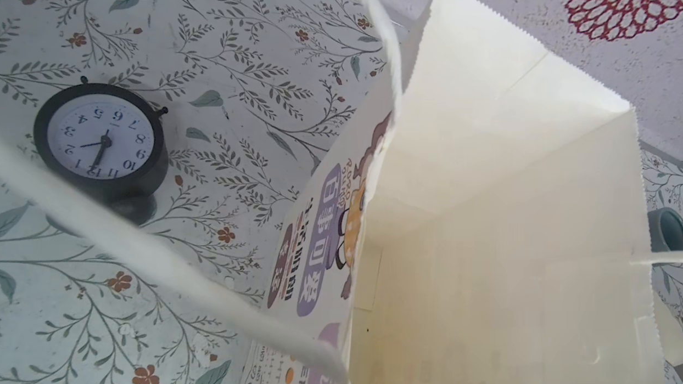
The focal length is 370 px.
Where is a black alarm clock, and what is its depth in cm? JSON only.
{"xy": [96, 130], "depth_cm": 29.8}
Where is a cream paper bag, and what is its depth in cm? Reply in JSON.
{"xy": [531, 349], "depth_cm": 17.4}
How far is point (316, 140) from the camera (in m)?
0.413
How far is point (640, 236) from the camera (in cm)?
14.5
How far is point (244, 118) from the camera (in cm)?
38.4
